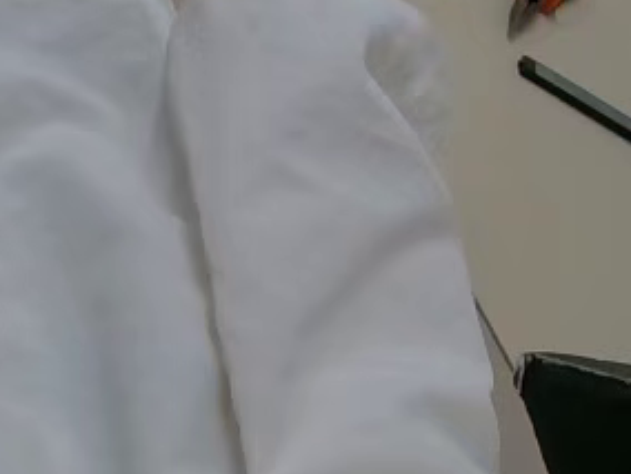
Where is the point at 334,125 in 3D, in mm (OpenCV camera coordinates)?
(6, -37, 303)

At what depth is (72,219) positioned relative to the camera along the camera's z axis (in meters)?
0.289

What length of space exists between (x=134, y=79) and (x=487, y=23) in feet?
0.772

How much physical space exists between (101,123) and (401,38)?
0.380 ft

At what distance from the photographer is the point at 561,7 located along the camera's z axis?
0.557 m

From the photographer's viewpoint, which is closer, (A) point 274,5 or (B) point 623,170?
(A) point 274,5

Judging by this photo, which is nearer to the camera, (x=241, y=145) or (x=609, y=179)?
(x=241, y=145)

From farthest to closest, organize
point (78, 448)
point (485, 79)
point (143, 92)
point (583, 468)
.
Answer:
point (485, 79) → point (143, 92) → point (78, 448) → point (583, 468)

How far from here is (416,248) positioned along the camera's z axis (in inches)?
12.07

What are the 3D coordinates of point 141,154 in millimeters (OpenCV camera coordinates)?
(-62, -29, 314)

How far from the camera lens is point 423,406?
26.6cm

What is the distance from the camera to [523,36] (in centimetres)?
51.2

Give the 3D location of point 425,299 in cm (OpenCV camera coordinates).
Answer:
(3.5, 2.1, 29.6)

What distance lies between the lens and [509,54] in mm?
496

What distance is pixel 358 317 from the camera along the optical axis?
0.918 ft

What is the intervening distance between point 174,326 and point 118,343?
0.065 ft

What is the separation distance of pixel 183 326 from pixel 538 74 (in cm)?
29.0

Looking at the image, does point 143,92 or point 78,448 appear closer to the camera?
point 78,448

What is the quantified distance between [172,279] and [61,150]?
6.5 cm

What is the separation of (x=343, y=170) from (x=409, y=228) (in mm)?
31

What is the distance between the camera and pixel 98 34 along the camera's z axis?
346 mm

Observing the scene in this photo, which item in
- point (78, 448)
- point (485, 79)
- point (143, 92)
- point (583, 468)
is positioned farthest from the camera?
point (485, 79)

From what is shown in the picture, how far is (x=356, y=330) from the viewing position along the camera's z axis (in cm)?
27.7
